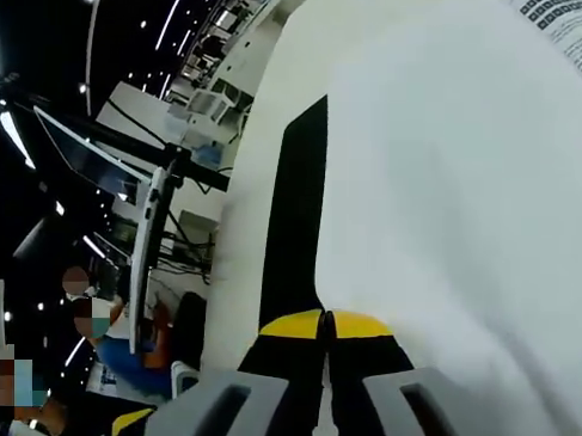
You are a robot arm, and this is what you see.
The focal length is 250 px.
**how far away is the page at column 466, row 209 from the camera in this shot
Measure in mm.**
Approx. 102 mm

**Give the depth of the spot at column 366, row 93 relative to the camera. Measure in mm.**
Approx. 202 mm

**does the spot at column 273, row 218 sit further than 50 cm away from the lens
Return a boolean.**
False

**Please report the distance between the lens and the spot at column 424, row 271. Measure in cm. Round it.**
Approx. 11 cm

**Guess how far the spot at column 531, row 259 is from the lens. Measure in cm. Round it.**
Approx. 7 cm

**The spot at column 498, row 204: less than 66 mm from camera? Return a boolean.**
False

